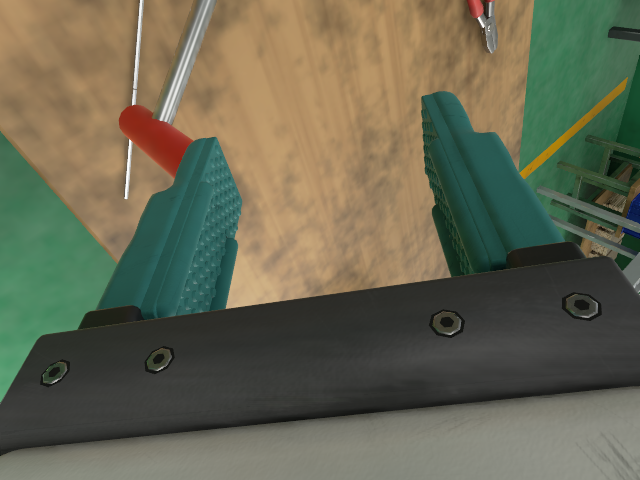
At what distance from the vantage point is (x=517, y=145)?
0.847 meters

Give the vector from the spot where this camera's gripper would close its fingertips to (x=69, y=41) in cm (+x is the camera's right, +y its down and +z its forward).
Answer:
(-18.9, -11.9, 17.8)

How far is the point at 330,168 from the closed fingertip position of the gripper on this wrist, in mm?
413

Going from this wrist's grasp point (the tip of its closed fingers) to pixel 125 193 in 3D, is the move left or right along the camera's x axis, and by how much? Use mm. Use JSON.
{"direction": "left", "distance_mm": 181}

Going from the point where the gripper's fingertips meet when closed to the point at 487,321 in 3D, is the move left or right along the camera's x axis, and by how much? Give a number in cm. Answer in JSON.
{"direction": "right", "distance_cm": 2.2}

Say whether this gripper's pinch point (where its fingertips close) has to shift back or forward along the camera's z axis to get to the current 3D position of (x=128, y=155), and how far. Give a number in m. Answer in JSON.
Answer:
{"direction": "forward", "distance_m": 0.239}

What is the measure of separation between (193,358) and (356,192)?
557mm

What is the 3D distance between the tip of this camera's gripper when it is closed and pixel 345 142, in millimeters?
416

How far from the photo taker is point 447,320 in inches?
2.41

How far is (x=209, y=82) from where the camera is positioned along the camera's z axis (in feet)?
1.344

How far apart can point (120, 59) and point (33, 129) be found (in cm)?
8.7

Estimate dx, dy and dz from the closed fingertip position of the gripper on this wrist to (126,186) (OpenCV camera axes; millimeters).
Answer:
(-179, -19, 251)

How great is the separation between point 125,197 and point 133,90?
0.097 metres

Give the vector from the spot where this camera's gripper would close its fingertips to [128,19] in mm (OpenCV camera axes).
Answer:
(-153, -144, 195)

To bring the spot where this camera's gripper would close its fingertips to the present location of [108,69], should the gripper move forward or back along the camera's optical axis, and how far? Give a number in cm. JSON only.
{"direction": "forward", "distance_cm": 20.2}

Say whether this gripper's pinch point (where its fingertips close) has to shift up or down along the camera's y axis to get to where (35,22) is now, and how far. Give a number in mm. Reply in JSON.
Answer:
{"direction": "up", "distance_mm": 124}

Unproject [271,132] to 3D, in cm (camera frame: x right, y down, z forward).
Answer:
(-5.3, -11.7, 47.8)

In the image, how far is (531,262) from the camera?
0.251 feet

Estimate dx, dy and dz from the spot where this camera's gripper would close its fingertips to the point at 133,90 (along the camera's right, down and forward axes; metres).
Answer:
(-0.158, -0.096, 0.218)

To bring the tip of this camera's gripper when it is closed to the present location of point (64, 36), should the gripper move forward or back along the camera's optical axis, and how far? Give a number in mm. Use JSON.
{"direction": "forward", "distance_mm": 174}
